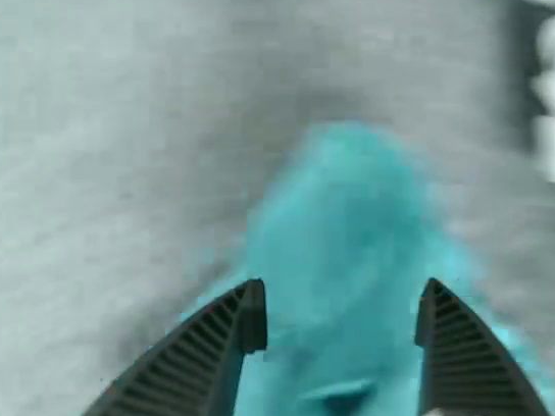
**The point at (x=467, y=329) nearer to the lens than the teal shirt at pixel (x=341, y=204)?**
yes

